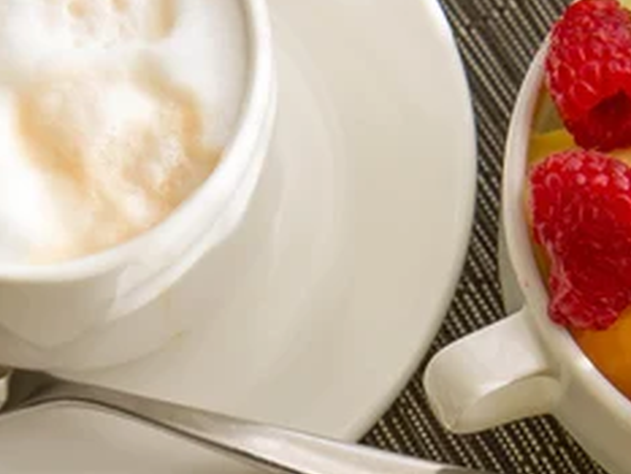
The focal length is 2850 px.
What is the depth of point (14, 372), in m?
0.48
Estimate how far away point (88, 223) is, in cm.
44.0
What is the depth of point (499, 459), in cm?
50.6
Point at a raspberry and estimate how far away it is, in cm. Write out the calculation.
Pixel: (599, 234)
Edges: (589, 150), (610, 323)
Size in the image = sqrt((610 - 589)**2 + (323 - 150)**2) = 174 px
True size ~ 2.6 cm
Distance from the camera = focal length * true size / size in the image = 2850 * 2.6 / 174 = 42.6 cm
